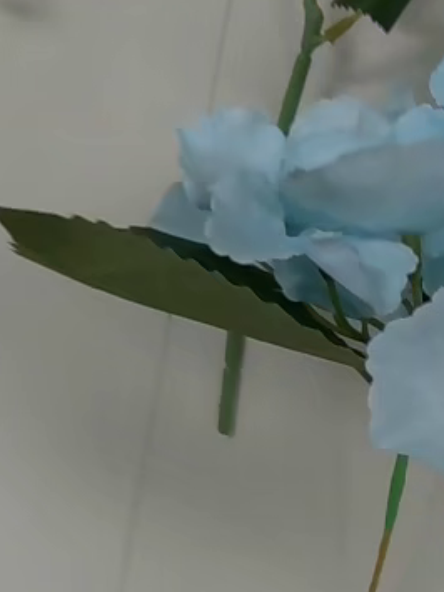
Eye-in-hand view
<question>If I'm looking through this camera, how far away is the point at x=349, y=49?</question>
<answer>Around 0.238 meters</answer>
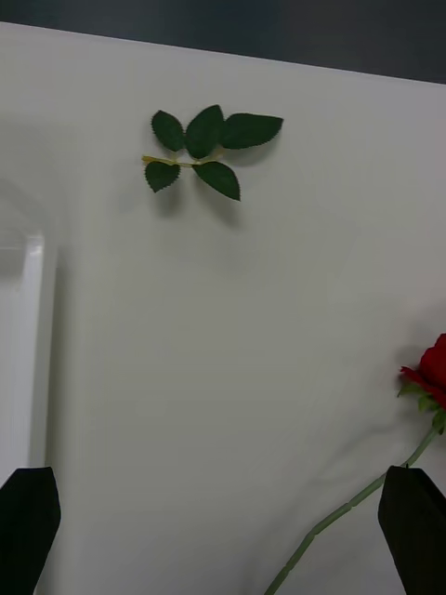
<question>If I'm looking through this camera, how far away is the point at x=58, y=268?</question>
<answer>Around 0.291 meters</answer>
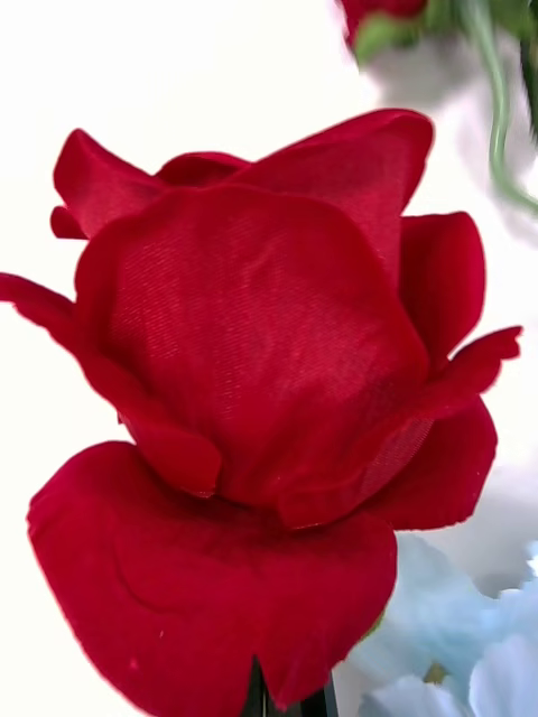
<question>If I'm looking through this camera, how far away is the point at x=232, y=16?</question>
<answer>Around 0.179 meters</answer>
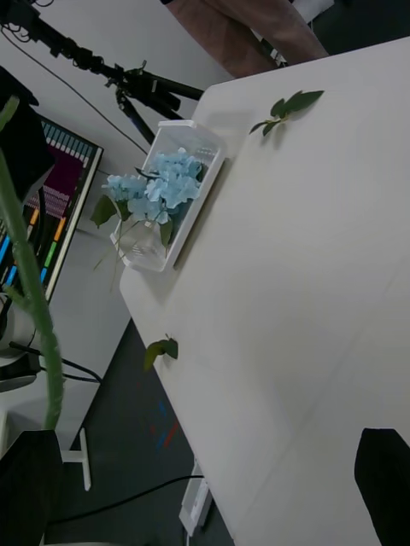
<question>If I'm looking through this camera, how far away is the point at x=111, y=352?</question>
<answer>Around 3.014 meters</answer>
